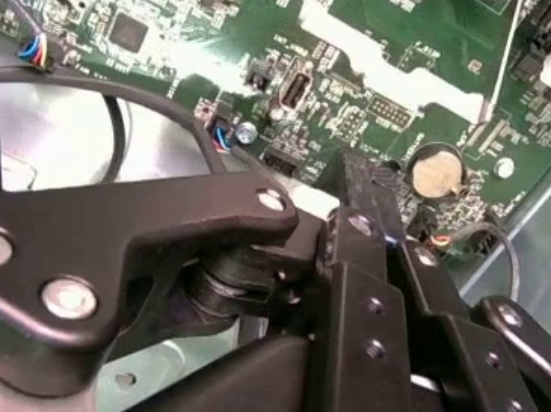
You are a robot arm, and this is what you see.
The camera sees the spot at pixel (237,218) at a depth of 0.106 m.
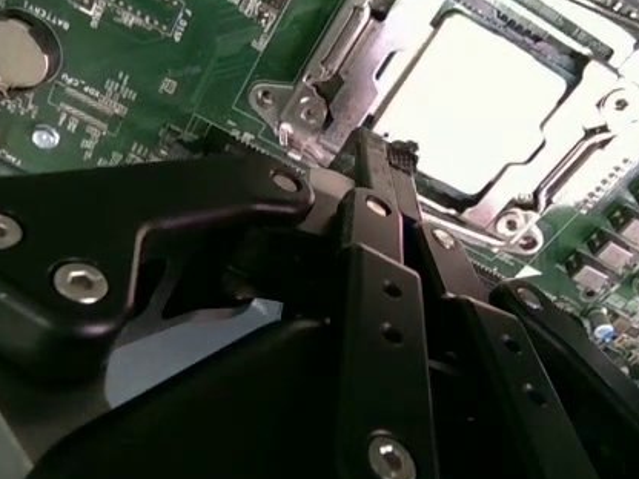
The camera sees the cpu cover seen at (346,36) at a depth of 0.153 m.
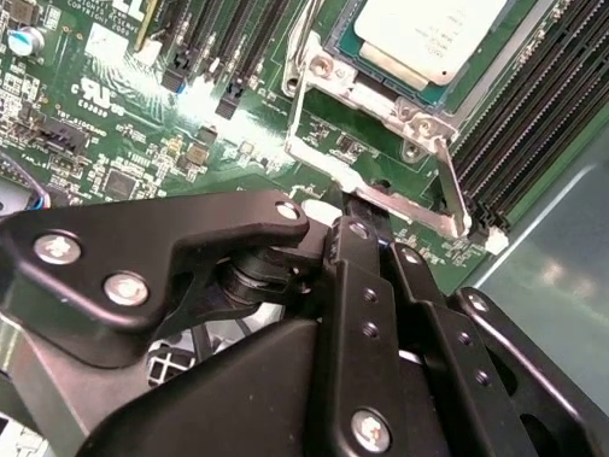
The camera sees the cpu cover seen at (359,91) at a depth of 0.179 m.
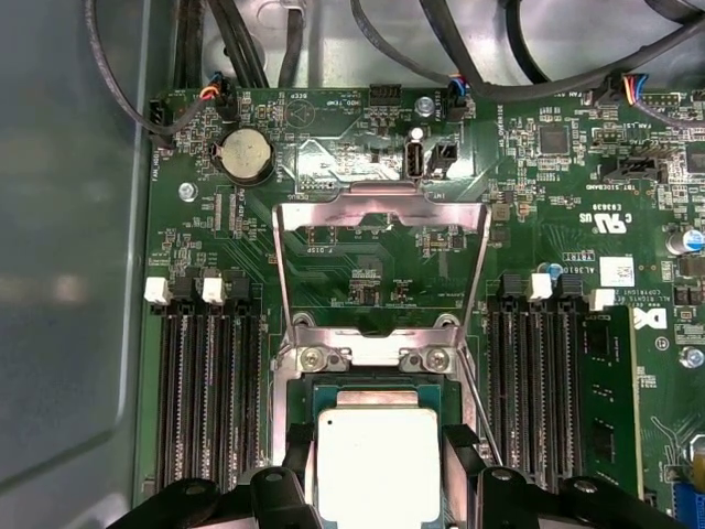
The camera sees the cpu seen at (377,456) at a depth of 0.150 m.
